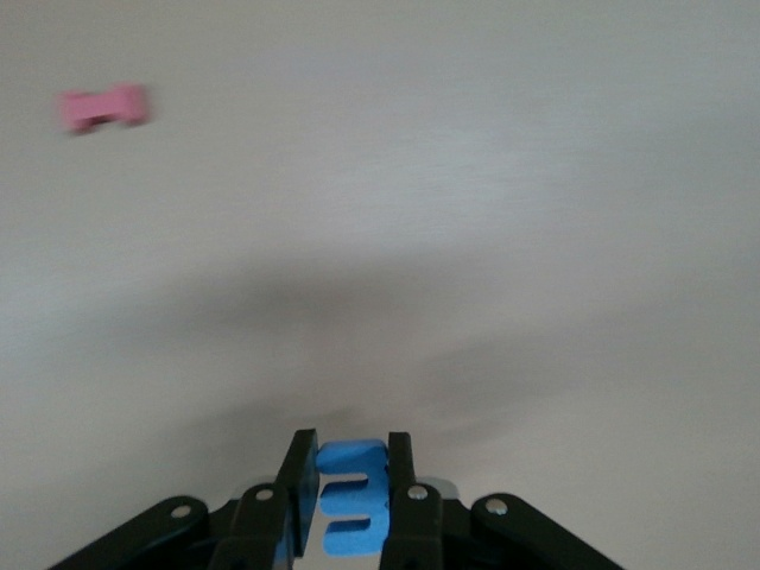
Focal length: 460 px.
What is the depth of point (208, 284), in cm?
20.7
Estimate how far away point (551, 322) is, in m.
0.212
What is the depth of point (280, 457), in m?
0.216
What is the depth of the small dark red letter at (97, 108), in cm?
20.0
